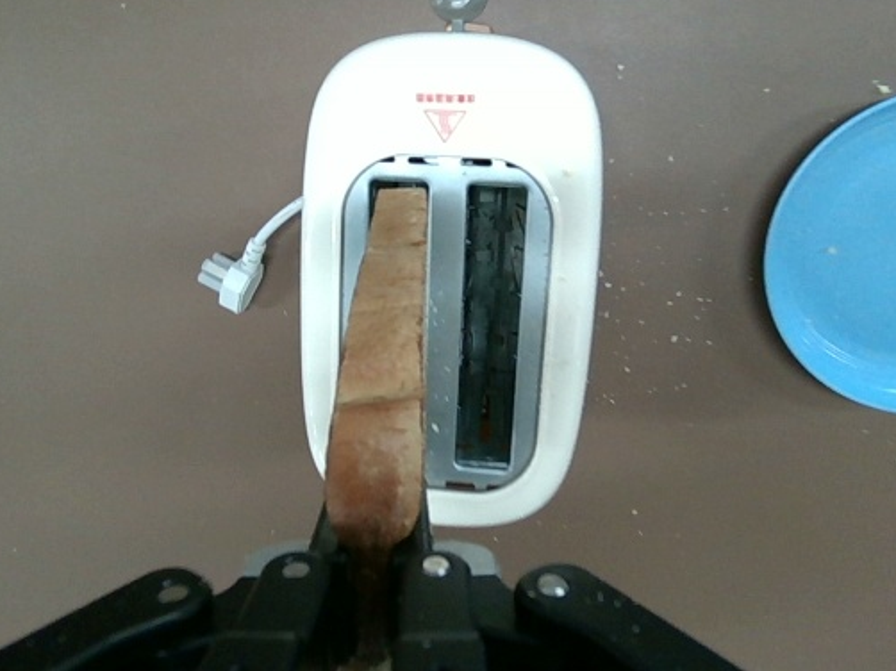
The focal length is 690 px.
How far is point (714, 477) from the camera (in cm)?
46.7
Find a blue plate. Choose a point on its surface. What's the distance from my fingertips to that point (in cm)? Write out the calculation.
Where the fingertips would meet: at (378, 513), depth ~ 16.4 cm
Blue plate: at (877, 231), depth ~ 41.8 cm
Forward = object depth - fingertip depth = 41.8 - 16.4 = 25.4 cm
Right of the fingertips ~ 28.8 cm
Down from the fingertips ~ -7.5 cm
Straight-line distance = sqrt(forward**2 + right**2 + down**2) = sqrt(25.4**2 + 28.8**2 + (-7.5)**2) = 39.1 cm
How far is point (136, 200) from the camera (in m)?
0.471
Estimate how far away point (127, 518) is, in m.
0.521
